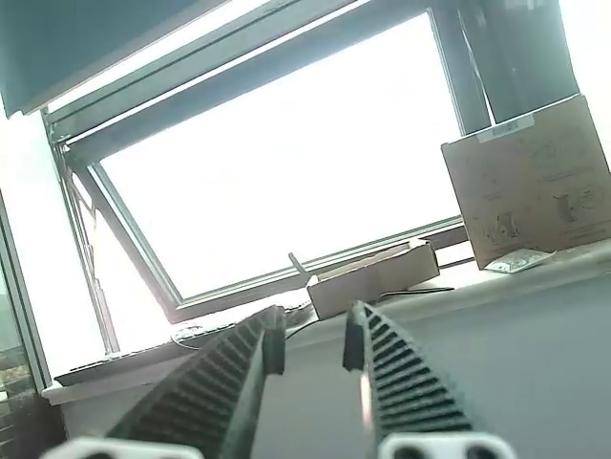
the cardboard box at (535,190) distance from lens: 572 mm
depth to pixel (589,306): 526 mm
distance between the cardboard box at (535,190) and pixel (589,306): 158 mm
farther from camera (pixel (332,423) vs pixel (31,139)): pixel (31,139)
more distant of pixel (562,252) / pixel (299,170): pixel (299,170)
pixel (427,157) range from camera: 812 mm
